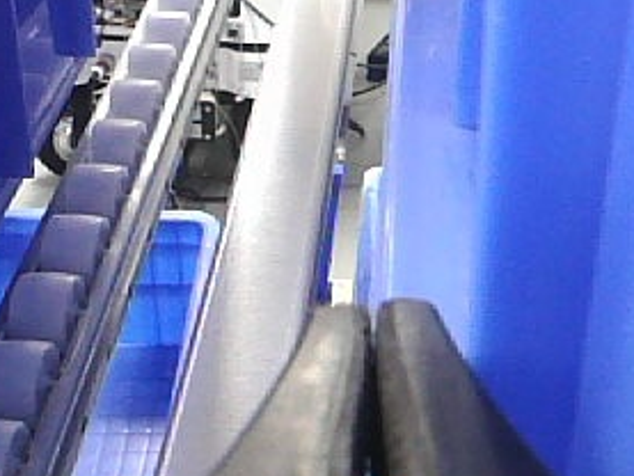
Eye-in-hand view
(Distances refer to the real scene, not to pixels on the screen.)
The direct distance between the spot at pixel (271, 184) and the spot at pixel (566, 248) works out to 0.34 meters.
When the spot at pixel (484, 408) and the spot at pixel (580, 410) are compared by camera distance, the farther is the spot at pixel (580, 410).
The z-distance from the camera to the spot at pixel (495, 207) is 0.12 meters.
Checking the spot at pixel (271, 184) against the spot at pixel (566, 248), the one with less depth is the spot at pixel (566, 248).
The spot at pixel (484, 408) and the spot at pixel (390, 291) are 0.08 meters apart.
